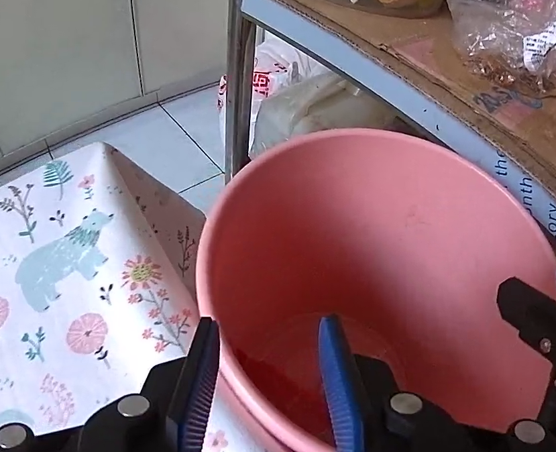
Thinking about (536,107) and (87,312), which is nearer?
(87,312)

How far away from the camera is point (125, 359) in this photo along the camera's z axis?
0.587 ft

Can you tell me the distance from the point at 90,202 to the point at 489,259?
0.278 meters

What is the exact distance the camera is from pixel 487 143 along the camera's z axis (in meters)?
0.282

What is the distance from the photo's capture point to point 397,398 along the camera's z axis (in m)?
0.079

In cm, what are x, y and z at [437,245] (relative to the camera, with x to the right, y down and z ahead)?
(13.2, 1.6, 32.5)

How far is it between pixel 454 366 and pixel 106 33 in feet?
2.992

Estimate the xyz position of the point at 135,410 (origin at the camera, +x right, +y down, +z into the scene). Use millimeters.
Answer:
(-29, 37, 74)

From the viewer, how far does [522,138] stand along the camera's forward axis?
259mm

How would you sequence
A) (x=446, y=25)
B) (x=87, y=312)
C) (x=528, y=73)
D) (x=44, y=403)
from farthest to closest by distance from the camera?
(x=446, y=25) → (x=528, y=73) → (x=87, y=312) → (x=44, y=403)

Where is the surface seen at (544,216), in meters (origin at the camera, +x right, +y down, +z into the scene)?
(0.205, -0.007, 0.269)

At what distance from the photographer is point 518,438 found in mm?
64

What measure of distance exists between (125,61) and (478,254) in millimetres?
895

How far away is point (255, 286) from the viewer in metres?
0.287

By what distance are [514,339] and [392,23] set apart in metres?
0.302

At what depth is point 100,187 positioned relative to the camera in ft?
0.754

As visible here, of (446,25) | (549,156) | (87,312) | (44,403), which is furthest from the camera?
(446,25)

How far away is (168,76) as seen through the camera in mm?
1007

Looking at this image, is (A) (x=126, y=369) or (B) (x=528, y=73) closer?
(A) (x=126, y=369)

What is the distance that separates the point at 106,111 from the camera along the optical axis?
37.69 inches

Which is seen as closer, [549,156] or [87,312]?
[87,312]

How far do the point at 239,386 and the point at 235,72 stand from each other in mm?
460

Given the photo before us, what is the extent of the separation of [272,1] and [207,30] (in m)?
0.654
